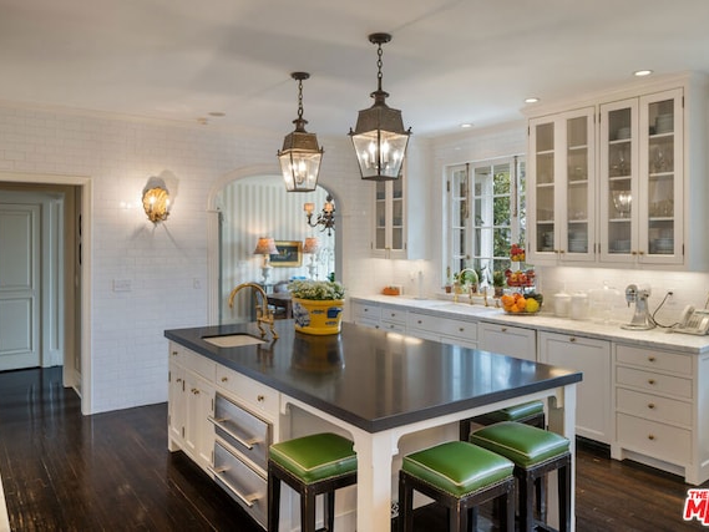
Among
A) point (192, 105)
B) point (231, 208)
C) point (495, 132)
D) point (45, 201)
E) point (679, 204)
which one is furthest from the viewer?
point (231, 208)

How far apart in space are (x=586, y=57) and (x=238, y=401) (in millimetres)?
2969

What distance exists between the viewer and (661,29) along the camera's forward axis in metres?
3.17

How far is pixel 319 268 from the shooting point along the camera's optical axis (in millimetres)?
9328

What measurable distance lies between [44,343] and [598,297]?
6209 mm

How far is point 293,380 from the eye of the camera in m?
2.57

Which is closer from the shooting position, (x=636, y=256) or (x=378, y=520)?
(x=378, y=520)

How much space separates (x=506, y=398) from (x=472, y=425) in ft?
3.55

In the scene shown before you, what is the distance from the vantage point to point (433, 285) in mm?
6476

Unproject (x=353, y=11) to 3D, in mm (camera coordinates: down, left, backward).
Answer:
(-1298, 7, -2930)

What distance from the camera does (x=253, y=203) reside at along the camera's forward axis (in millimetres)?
8890

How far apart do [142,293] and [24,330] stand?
248 cm

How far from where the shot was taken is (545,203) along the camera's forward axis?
4859 mm

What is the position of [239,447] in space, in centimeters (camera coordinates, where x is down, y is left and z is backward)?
(97, 61, -306)

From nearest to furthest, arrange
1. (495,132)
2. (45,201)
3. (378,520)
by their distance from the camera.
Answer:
(378,520), (495,132), (45,201)

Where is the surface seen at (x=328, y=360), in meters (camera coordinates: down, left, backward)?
(0.50, 0.14, -3.01)

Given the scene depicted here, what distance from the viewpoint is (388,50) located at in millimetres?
3500

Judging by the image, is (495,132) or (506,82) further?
(495,132)

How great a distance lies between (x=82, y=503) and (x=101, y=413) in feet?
6.30

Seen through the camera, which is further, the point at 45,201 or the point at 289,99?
the point at 45,201

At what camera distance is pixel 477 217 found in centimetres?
614

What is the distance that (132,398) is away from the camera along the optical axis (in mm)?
5346

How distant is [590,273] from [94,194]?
4.39 m
